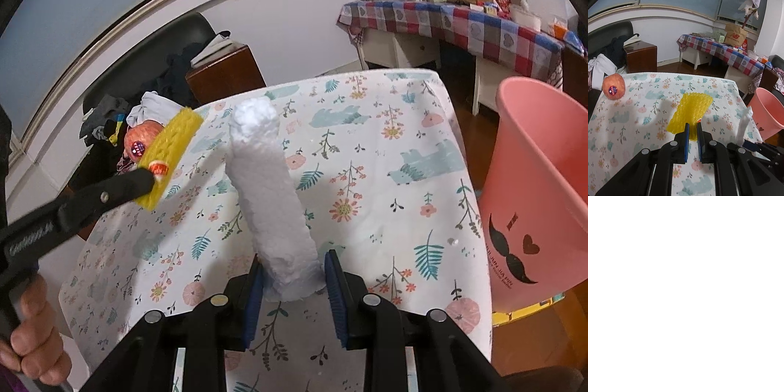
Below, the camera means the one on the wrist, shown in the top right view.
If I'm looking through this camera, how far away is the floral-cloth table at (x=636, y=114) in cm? 20.8 centimetres
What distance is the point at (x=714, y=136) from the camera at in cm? 19.1 centimetres
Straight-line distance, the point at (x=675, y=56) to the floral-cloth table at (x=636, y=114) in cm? 152.8 centimetres
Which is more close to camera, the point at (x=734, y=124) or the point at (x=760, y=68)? the point at (x=734, y=124)
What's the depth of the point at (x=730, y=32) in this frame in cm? 101.8 centimetres
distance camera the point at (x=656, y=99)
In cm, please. 25.1 centimetres
